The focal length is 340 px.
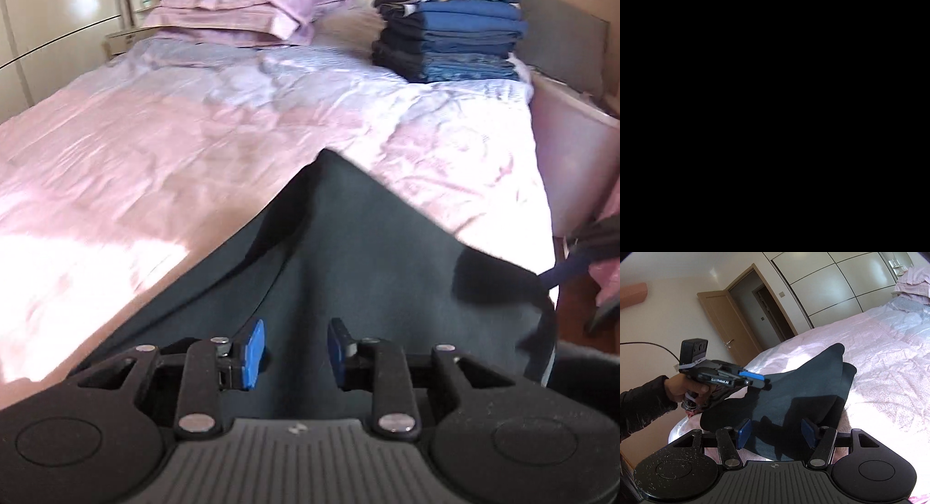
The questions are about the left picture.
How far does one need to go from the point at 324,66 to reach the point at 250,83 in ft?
0.65

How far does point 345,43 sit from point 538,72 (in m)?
0.67

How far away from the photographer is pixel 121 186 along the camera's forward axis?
44.4 centimetres

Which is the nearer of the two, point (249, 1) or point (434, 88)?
point (434, 88)

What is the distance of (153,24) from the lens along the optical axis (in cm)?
106.6

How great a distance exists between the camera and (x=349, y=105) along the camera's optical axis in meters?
0.55

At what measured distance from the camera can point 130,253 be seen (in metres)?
0.34

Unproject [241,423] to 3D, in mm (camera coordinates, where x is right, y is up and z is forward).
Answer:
(-14, -35, 62)

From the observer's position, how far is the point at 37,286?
1.005 ft

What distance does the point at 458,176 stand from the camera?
39.6 centimetres

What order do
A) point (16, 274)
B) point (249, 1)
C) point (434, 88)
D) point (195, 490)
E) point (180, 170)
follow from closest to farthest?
point (195, 490)
point (16, 274)
point (180, 170)
point (434, 88)
point (249, 1)

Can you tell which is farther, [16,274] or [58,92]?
[58,92]

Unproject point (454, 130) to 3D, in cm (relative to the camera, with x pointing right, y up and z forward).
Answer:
(22.9, 19.0, 47.9)

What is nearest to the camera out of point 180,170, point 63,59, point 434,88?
point 180,170

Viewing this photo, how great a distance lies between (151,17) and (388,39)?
40.30 inches

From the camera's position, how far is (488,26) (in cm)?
59.5

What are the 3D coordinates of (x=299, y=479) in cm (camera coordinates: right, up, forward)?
(-0.1, -3.8, 4.8)

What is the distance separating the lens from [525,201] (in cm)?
36.4

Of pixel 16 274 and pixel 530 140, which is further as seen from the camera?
pixel 530 140

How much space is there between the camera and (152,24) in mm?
1072

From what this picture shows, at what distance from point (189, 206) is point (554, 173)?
42.77 inches

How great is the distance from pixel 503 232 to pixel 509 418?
31.7 cm

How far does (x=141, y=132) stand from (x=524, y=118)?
2.487 feet
